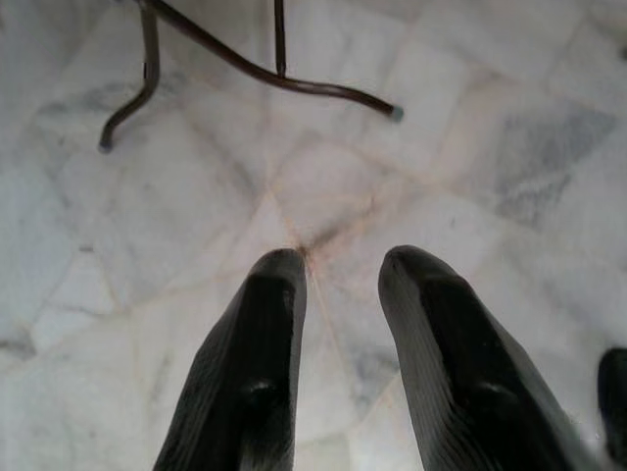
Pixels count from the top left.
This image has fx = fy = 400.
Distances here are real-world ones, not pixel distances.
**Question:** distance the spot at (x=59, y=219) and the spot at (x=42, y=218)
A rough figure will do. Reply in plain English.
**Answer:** The distance of the spot at (x=59, y=219) from the spot at (x=42, y=218) is about 44 mm.

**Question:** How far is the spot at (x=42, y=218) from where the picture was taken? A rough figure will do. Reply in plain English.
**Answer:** From the lens, the spot at (x=42, y=218) is about 880 mm away.

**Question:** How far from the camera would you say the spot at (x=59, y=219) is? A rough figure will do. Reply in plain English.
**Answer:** The spot at (x=59, y=219) lies at roughly 871 mm from the camera.

